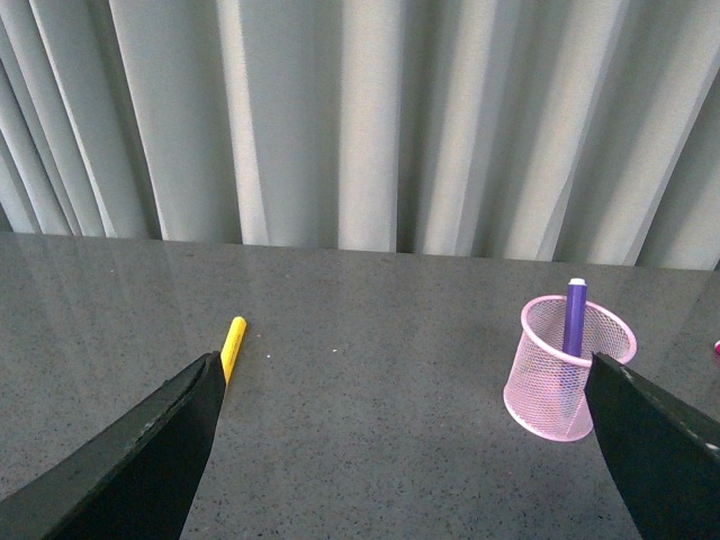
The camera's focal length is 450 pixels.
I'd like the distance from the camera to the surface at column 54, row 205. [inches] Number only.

26.1

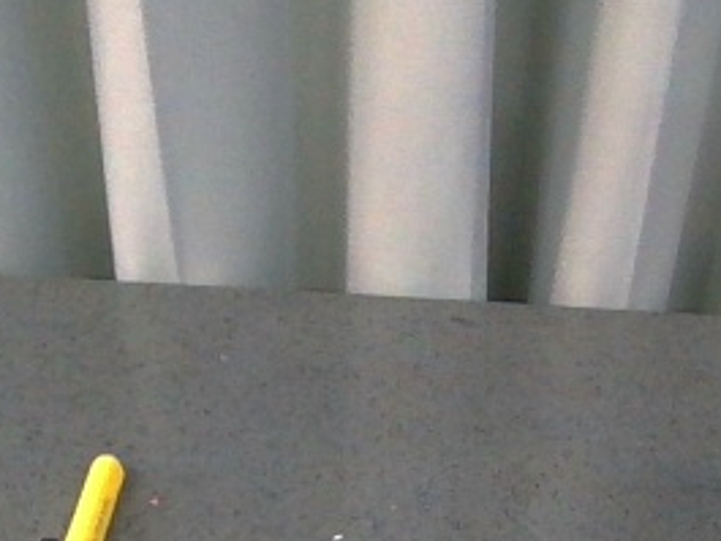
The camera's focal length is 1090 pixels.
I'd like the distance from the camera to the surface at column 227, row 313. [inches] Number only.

25.7

